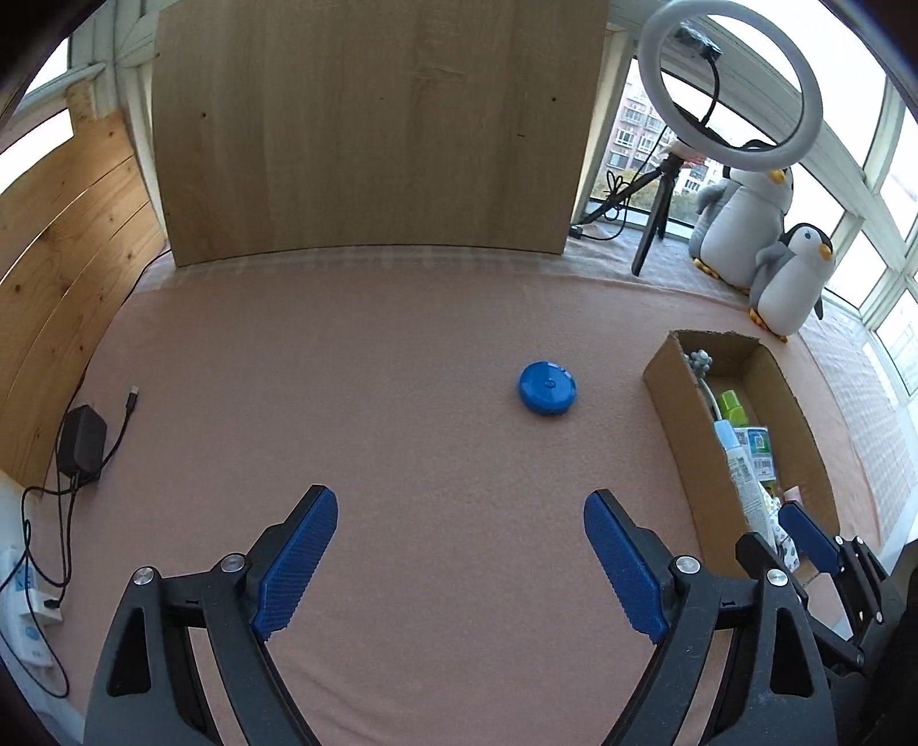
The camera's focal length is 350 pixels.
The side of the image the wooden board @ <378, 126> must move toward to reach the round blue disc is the right.
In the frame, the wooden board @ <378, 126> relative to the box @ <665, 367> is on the left.
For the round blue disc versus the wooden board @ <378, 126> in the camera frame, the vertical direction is down.
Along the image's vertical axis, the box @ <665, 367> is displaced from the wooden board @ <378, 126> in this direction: down.
